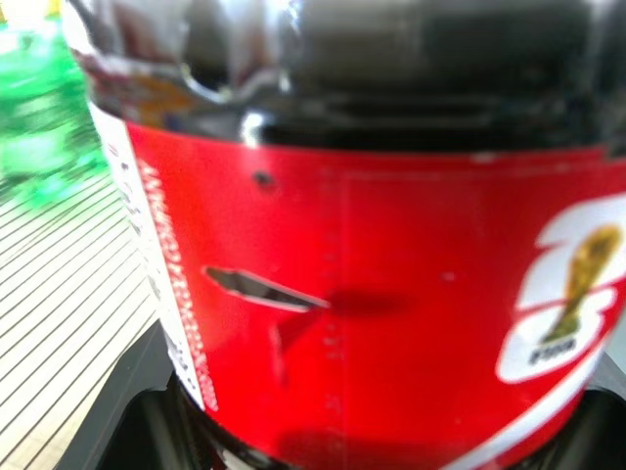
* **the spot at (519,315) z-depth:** 5cm
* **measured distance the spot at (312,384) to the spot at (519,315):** 3cm
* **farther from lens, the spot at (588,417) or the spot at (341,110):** the spot at (588,417)
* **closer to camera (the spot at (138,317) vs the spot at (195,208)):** the spot at (195,208)
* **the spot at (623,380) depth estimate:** 6cm
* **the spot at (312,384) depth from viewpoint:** 5cm
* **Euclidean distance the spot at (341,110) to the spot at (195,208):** 2cm
